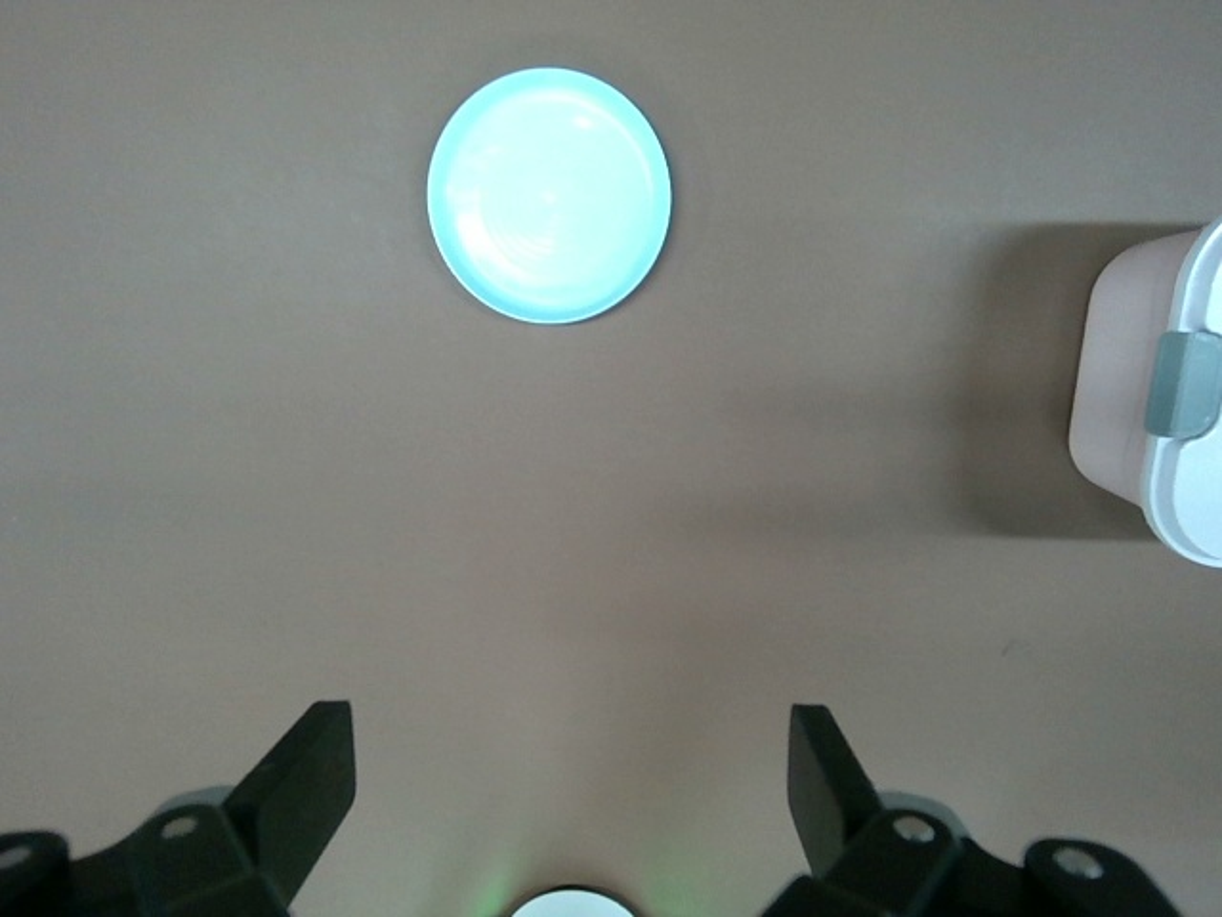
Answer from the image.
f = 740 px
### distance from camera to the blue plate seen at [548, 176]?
around 0.566 m

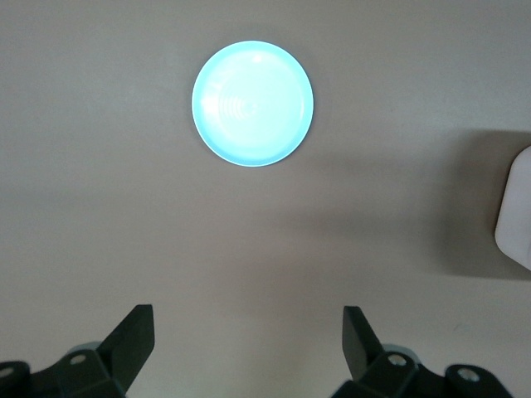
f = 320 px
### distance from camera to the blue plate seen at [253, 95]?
around 0.496 m

